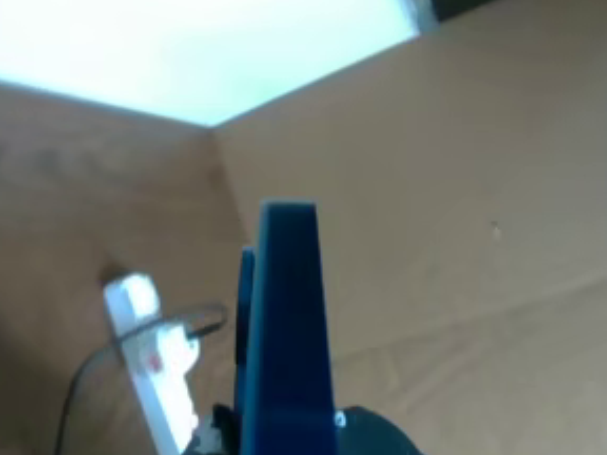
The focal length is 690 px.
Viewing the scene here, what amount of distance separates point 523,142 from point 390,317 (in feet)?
1.023

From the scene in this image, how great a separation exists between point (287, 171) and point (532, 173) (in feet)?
1.175

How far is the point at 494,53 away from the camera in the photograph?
0.950 meters

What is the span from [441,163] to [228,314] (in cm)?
36.9

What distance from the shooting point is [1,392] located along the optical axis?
1.656 feet

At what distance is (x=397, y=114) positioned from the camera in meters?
1.002

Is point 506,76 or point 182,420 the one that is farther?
point 506,76

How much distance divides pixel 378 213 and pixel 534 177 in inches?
8.76

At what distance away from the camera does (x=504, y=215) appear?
96.2cm

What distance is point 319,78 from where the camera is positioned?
1.043 metres

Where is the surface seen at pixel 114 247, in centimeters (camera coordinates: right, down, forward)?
(-20.1, 2.1, 72.2)

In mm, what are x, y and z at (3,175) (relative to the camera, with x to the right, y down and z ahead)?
(-264, -45, 590)

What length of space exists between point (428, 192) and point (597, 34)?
0.301 m

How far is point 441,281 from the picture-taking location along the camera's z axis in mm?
996

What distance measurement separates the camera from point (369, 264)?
102.9 centimetres

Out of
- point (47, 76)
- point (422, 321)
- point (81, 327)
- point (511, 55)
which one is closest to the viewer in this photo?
point (81, 327)

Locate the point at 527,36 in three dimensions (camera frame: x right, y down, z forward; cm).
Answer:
(30.3, -25.8, 93.4)

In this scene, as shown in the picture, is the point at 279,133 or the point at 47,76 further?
the point at 279,133

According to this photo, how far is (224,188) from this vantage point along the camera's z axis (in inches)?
42.42

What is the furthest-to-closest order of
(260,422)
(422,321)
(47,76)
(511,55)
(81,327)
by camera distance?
(422,321), (511,55), (47,76), (81,327), (260,422)

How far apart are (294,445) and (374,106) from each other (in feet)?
3.166

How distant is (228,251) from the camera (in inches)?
39.90
